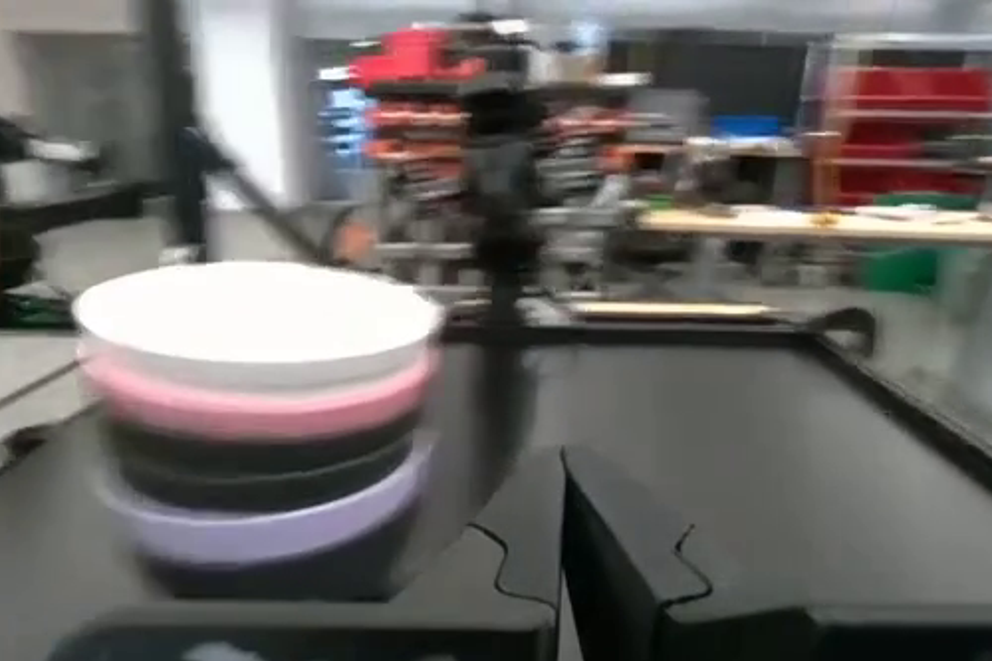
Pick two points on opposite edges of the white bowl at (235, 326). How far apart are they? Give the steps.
Actual size ≈ 14.2 cm
Edges: (78, 327), (439, 327)
Apparent size = 439 - 78 = 361 px
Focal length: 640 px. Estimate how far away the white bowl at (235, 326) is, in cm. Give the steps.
Depth = focal length * actual size / apparent size = 640 * 14.2 / 361 = 25.2 cm
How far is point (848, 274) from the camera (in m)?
3.956
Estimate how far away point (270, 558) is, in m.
0.253
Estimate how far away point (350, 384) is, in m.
0.250
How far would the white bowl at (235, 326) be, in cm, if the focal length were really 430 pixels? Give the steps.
Depth = focal length * actual size / apparent size = 430 * 14.2 / 361 = 16.9 cm
